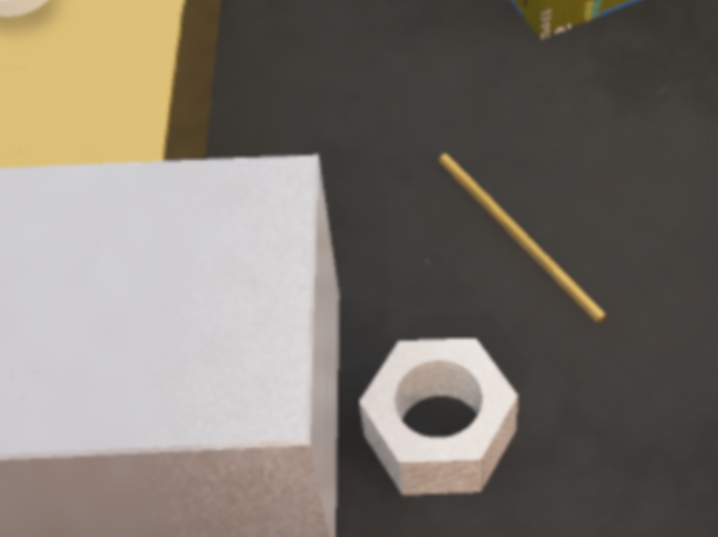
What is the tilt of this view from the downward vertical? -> 35 deg
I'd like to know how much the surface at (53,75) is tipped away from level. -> 0 deg
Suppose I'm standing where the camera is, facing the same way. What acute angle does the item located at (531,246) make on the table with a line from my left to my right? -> 55 deg
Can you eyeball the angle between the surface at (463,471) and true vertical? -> 0 deg
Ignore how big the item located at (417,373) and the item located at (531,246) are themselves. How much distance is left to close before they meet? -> 3 centimetres
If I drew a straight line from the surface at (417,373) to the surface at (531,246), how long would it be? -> 5 centimetres
